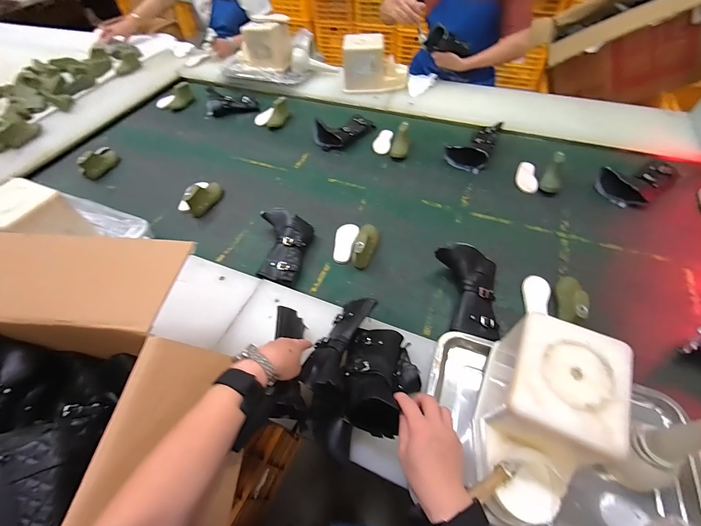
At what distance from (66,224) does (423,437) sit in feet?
2.873

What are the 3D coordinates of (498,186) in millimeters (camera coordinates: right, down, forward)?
(438, -227, 940)

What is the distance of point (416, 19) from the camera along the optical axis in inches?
43.46

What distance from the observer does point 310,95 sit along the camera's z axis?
129.9 cm

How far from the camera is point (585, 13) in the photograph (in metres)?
1.356

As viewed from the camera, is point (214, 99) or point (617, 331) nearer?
point (617, 331)

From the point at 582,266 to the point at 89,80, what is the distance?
1963 millimetres

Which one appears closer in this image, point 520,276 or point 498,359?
point 498,359

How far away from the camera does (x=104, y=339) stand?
1.619 feet

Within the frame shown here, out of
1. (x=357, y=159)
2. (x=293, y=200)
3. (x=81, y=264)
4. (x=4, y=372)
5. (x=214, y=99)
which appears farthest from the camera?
(x=214, y=99)

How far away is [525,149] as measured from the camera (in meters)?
0.996

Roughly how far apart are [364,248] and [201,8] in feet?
5.714

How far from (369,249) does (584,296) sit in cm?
45.5

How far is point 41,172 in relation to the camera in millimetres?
1103

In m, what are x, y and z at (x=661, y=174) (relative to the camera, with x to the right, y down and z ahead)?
(0.871, -0.248, 0.891)

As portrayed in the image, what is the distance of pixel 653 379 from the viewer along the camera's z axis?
650mm

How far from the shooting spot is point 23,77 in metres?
1.273

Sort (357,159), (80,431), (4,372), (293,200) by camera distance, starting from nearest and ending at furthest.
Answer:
(80,431), (4,372), (293,200), (357,159)

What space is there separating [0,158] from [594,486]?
180.3 centimetres

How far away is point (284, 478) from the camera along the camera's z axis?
1140mm

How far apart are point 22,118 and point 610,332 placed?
2013 mm

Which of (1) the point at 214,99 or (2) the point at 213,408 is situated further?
(1) the point at 214,99

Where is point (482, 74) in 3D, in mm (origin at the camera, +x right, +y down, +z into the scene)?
(564, -801, 1355)
